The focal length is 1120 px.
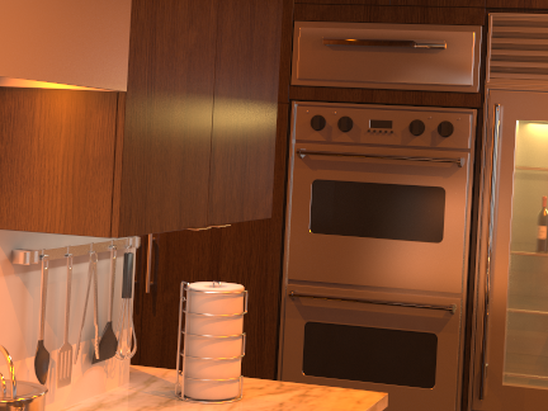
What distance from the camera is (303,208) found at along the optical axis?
4.51m

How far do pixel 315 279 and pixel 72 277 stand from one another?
1.80 meters

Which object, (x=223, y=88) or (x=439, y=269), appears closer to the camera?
(x=223, y=88)

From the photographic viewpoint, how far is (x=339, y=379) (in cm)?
449

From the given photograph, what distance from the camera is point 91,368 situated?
9.70ft

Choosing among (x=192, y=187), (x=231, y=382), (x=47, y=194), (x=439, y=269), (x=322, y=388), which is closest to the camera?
(x=47, y=194)

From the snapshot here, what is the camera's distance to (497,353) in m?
4.24

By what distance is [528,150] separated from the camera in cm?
420

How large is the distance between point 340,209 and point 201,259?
64 cm

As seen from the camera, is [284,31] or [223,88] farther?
[284,31]

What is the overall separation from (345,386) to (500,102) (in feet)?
4.18

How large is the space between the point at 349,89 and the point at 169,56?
1970 mm

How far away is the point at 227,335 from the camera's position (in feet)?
9.61

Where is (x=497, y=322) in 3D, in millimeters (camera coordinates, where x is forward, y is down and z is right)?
(4240, 448, 851)

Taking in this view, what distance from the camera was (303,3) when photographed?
4.49 metres

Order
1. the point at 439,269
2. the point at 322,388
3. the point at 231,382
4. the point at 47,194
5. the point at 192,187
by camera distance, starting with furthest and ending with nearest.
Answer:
the point at 439,269 → the point at 322,388 → the point at 231,382 → the point at 192,187 → the point at 47,194

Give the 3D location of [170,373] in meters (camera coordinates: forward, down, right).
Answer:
(3.28, 0.48, -0.29)

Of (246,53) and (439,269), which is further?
(439,269)

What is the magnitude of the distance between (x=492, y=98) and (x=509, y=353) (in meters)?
0.98

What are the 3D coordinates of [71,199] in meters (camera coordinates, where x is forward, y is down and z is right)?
(2.42, -0.01, -0.42)

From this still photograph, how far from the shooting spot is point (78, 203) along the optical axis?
242 centimetres

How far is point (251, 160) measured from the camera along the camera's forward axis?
10.0 feet

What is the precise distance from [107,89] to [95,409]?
3.01 ft
